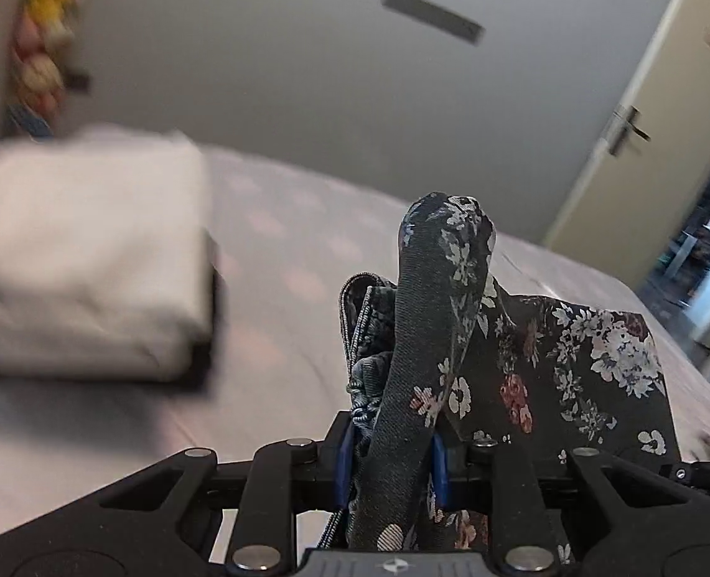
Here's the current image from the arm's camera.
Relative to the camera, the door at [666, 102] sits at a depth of 166 cm.
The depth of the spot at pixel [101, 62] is 150 cm.
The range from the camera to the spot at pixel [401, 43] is 162 cm.
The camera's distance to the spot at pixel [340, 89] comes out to 170 cm.
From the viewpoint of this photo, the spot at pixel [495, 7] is 155 cm away.
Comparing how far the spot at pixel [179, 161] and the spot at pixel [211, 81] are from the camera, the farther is the spot at pixel [211, 81].
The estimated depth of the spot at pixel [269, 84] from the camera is 166 cm.
